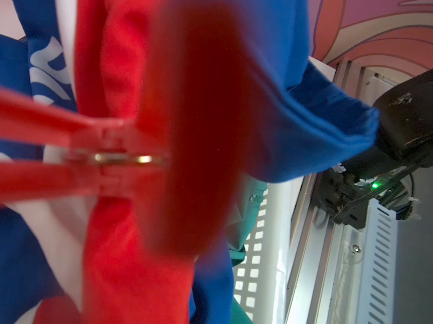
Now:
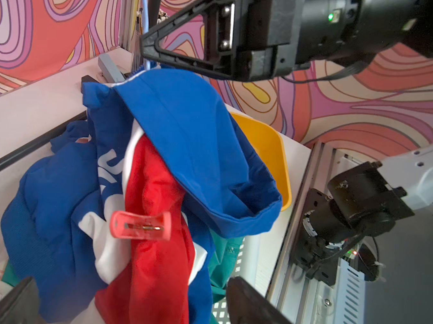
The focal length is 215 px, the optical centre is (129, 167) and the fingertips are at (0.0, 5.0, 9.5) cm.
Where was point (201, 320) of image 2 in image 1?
[218, 314]
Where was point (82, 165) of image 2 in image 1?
[1, 67]
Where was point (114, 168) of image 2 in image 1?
[62, 73]
